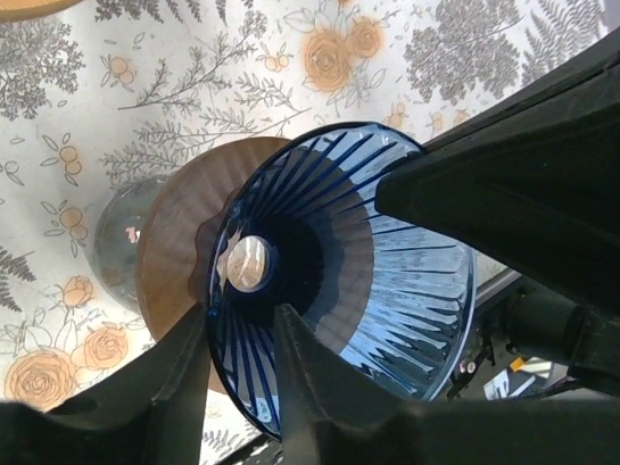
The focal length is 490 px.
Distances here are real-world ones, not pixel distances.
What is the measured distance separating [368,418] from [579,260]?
3.98 inches

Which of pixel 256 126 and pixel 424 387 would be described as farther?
pixel 256 126

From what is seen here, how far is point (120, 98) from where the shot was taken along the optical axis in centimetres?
28.4

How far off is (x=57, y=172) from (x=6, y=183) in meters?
0.028

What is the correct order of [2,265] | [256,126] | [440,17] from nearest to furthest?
1. [2,265]
2. [256,126]
3. [440,17]

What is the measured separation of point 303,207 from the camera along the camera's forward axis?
7.60 inches

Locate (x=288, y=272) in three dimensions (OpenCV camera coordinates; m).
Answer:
(-0.010, 0.017, 0.213)

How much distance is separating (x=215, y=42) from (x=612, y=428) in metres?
0.324

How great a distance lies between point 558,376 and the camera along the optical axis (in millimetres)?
534

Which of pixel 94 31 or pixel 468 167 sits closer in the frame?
pixel 468 167

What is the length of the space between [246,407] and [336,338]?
0.070 metres

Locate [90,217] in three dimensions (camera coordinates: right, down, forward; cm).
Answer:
(-13.1, -0.9, 27.7)

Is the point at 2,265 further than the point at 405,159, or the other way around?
the point at 2,265

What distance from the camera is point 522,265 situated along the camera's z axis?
147 millimetres

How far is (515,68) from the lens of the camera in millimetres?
488

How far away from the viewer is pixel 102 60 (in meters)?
0.277

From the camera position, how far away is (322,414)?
6.9 cm

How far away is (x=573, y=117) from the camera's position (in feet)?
0.379

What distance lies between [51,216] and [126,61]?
0.103 m

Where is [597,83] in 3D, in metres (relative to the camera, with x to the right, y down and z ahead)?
(0.063, -0.033, 0.118)

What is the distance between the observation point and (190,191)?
0.171 metres

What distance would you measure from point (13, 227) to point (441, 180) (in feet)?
0.752

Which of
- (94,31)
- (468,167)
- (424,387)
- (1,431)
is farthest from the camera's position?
(94,31)
